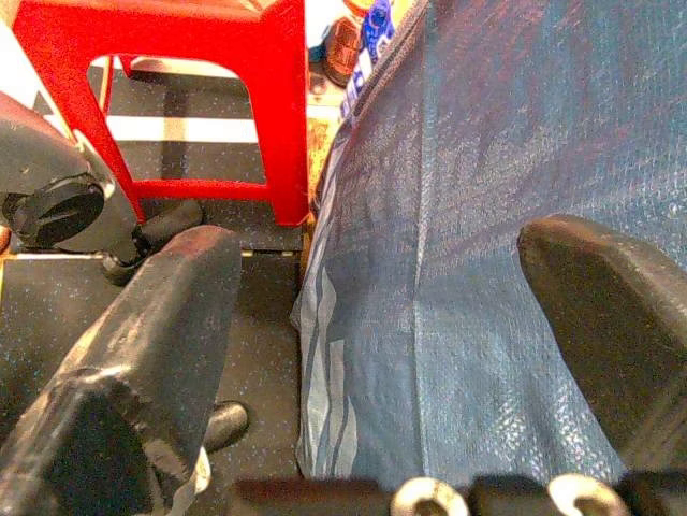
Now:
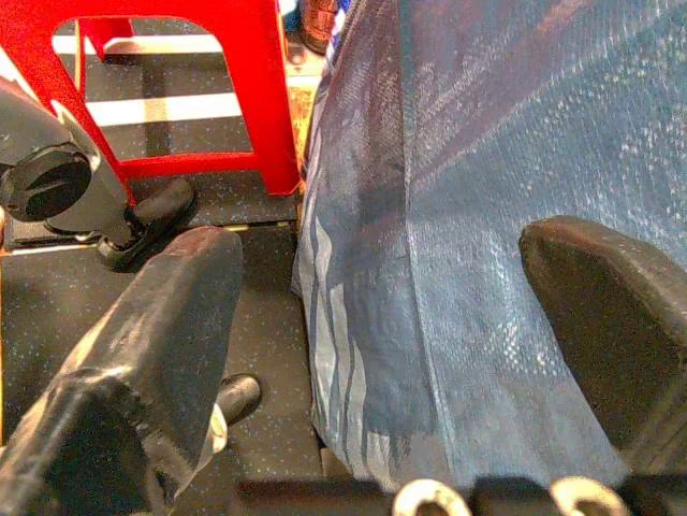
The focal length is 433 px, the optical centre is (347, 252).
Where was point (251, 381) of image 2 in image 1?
[240, 409]
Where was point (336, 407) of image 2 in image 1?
[324, 456]
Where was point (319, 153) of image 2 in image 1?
[332, 201]
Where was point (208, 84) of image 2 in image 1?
[229, 109]
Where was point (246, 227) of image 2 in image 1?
[251, 253]
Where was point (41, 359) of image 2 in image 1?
[32, 367]
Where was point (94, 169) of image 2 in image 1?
[108, 197]
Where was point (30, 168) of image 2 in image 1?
[45, 198]
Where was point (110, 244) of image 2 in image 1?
[114, 259]
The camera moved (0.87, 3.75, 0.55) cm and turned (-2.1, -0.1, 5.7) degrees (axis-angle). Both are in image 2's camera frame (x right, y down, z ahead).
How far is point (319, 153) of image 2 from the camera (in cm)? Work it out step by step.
In image 1: (332, 201)
Lens distortion: small
Corrected for the turn = (332, 201) rotated by (2.1, 0.1, -5.7) degrees = (327, 187)
Shift in y = 187 - 153 = 34 px
Pixels from centre = 187 - 252 = -65 px
Depth = (focal length * move down - pixels from centre * move ahead) / shift = (433 * 3.75 - (-65) * 0.55) / 34 = (1623.75 - (-35.75)) / 34 = 1659.5 / 34 = 48.8 cm
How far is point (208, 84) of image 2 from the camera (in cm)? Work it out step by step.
In image 1: (229, 109)
Lens distortion: small
Corrected for the turn = (229, 109) rotated by (2.1, 0.1, -5.7) degrees = (214, 104)
Shift in y = 104 - 84 = 20 px
Pixels from centre = 104 - 252 = -148 px
Depth = (focal length * move down - pixels from centre * move ahead) / shift = (433 * 3.75 - (-148) * 0.55) / 20 = (1623.75 - (-81.4)) / 20 = 1705.15 / 20 = 85.3 cm
